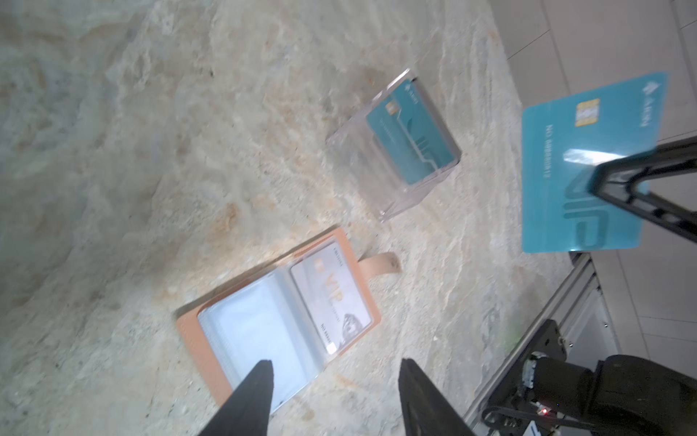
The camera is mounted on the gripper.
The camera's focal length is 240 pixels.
One person says the light blue card located at (591,128) is left of the pale plastic VIP credit card located at (323,276) in the camera view; another says right. Which word did the correct person use: left or right?
right
A horizontal line sweeps up the photo from the bottom edge. Which of the light blue card located at (591,128) or the pale plastic VIP credit card located at (323,276) does it touch first?
the pale plastic VIP credit card
If the pale plastic VIP credit card located at (323,276) and the light blue card located at (591,128) were swept leftward together in the camera's view, which of the light blue card located at (591,128) or the pale plastic VIP credit card located at (323,276) would be at the back, liable to be bumped from behind?
the light blue card
Would the camera flash's light be stronger by the time it reached the pale plastic VIP credit card located at (323,276) than at the light blue card located at (591,128)?
no
